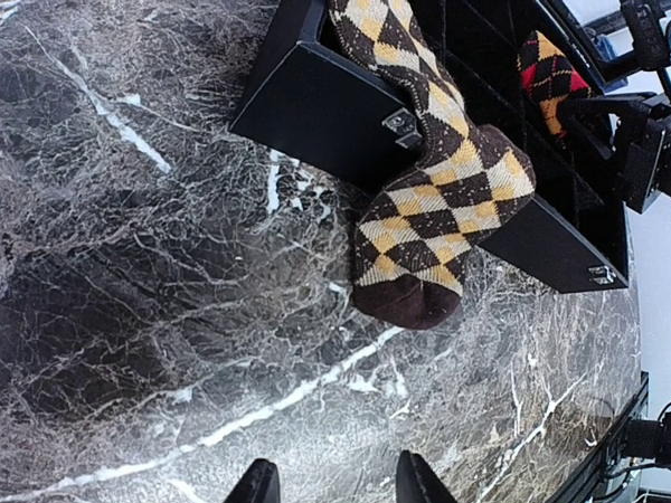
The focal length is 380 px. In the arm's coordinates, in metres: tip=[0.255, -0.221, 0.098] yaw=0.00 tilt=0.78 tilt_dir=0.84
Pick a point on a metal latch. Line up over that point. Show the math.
Metal latch: pixel (402, 122)
Spot straight below the gripper: (231, 409)
Gap right in the image ≈ 0.046 m
Gap up in the image ≈ 0.120 m
Image right, in the arm's axes = (cos(yaw), sin(yaw)) = (cos(0.00), sin(0.00)) = (1.000, 0.000)
Image up, in the arm's axes = (-sin(yaw), cos(yaw)) = (0.000, 1.000)
Move = gap right × image right + gap up × image up = 0.046 × (1.000, 0.000) + 0.120 × (0.000, 1.000) = (0.046, 0.120) m
Target = tip + move = (0.255, -0.221) + (0.046, 0.120) = (0.301, -0.101) m
Distance to move = √(0.046² + 0.120²) = 0.129 m
Lined up before the move (within 0.02 m)? 0.129 ≥ 0.02, so no
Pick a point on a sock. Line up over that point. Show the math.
Sock: pixel (471, 179)
Spot straight below the gripper: (231, 409)
Gap right in the image ≈ 0.089 m
Gap up in the image ≈ 0.104 m
Image right, in the arm's axes = (cos(yaw), sin(yaw)) = (cos(0.00), sin(0.00)) = (1.000, 0.000)
Image up, in the arm's axes = (-sin(yaw), cos(yaw)) = (0.000, 1.000)
Move = gap right × image right + gap up × image up = 0.089 × (1.000, 0.000) + 0.104 × (0.000, 1.000) = (0.089, 0.104) m
Target = tip + move = (0.255, -0.221) + (0.089, 0.104) = (0.344, -0.117) m
Distance to move = √(0.089² + 0.104²) = 0.137 m
Lined up before the move (within 0.02 m)? 0.137 ≥ 0.02, so no
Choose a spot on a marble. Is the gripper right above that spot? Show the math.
Marble: pixel (176, 338)
Spot straight below the gripper: (231, 409)
Gap right in the image ≈ -0.025 m
Gap up in the image ≈ 0.034 m
Image right, in the arm's axes = (cos(yaw), sin(yaw)) = (cos(0.00), sin(0.00)) = (1.000, 0.000)
Image up, in the arm's axes = (-sin(yaw), cos(yaw)) = (0.000, 1.000)
Move = gap right × image right + gap up × image up = -0.025 × (1.000, 0.000) + 0.034 × (0.000, 1.000) = (-0.025, 0.034) m
Target = tip + move = (0.255, -0.221) + (-0.025, 0.034) = (0.230, -0.187) m
Distance to move = √((-0.025)² + 0.034²) = 0.042 m
Lined up (within 0.02 m)? 0.042 ≥ 0.02, so no
